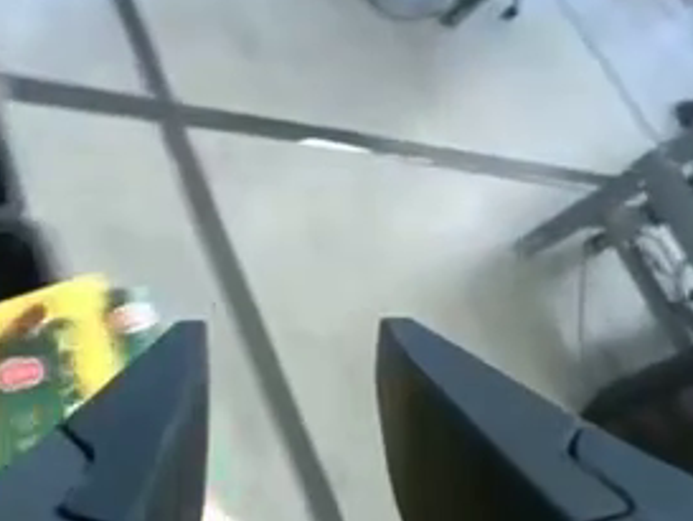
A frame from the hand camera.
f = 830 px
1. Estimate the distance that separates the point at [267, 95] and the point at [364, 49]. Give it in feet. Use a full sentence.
The point at [267, 95] and the point at [364, 49] are 2.4 feet apart.
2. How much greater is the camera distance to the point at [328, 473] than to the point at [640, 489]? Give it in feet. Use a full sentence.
The depth of the point at [328, 473] exceeds that of the point at [640, 489] by 5.5 feet.
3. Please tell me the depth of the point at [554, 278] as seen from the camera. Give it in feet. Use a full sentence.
Looking through the camera, the point at [554, 278] is about 10.0 feet away.
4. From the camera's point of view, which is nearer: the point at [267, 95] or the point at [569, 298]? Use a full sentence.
Measured from the camera, the closer of the point at [267, 95] and the point at [569, 298] is the point at [267, 95].
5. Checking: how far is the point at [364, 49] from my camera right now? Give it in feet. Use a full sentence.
The range from the camera to the point at [364, 49] is 9.9 feet.
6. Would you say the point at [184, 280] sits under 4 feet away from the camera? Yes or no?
no
